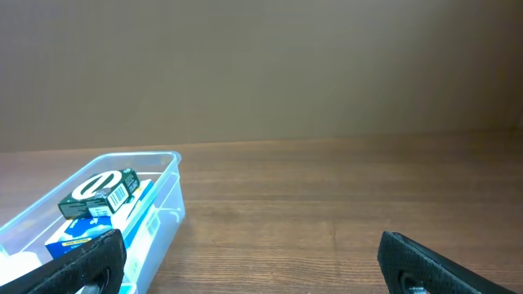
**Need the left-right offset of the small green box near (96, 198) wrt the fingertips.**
Left: 182 millimetres.

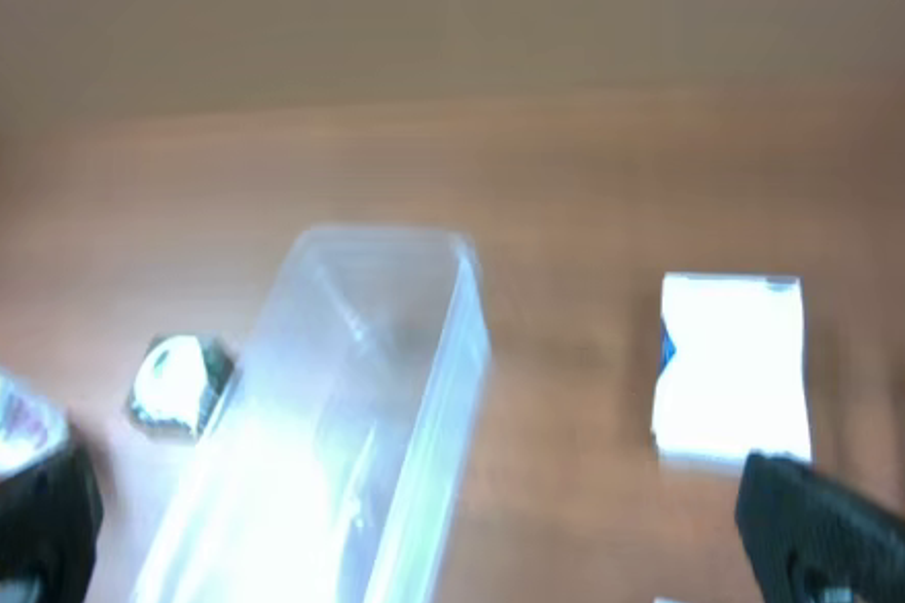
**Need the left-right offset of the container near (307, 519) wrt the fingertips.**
Left: 90 millimetres.

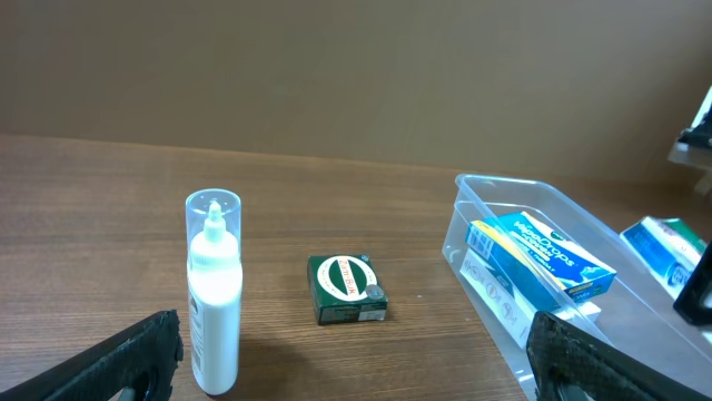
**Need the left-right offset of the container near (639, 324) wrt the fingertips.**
Right: 248 millimetres.

